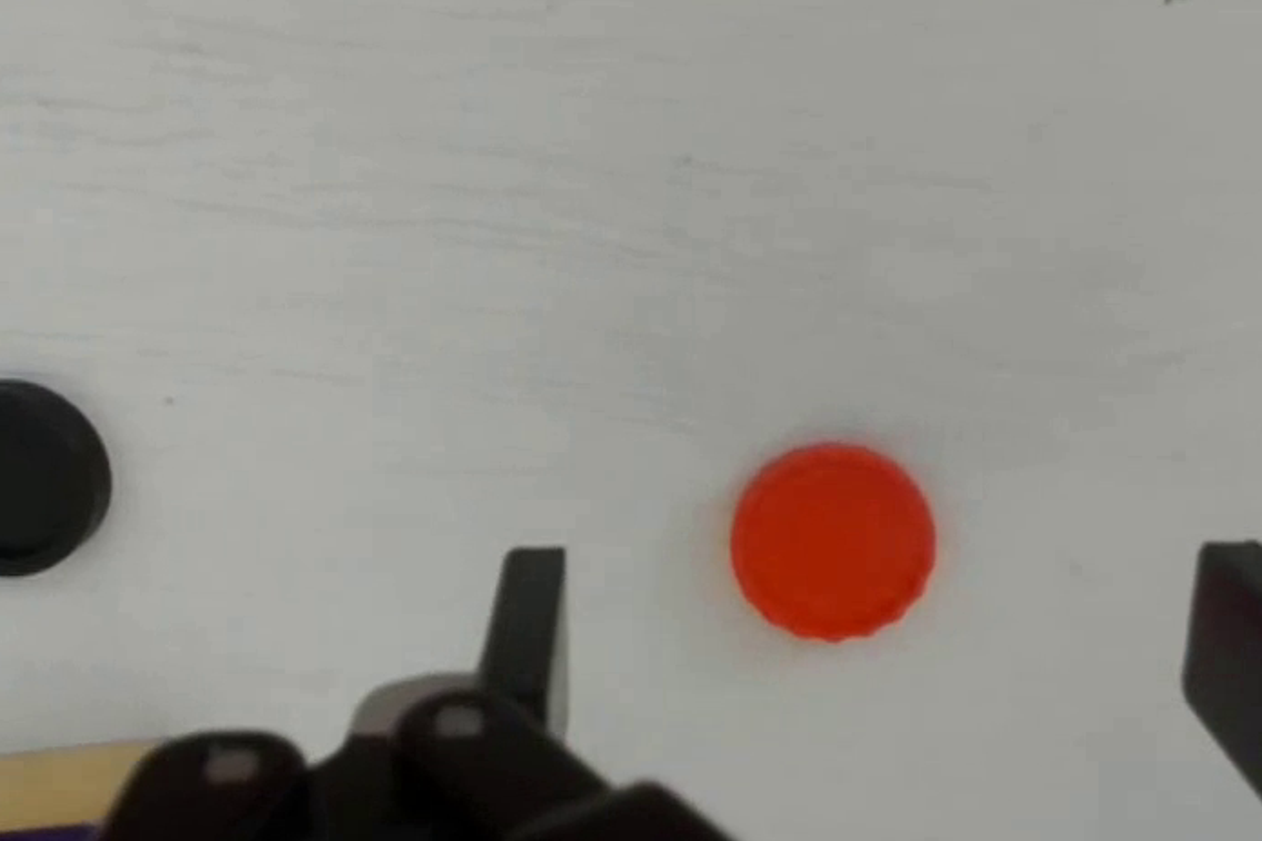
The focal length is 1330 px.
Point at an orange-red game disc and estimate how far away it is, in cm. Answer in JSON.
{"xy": [832, 544], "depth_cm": 20.9}
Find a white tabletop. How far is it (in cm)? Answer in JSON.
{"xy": [380, 226], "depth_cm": 20.5}
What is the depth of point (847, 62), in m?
0.20
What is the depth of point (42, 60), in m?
0.20
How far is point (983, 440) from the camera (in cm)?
20.8
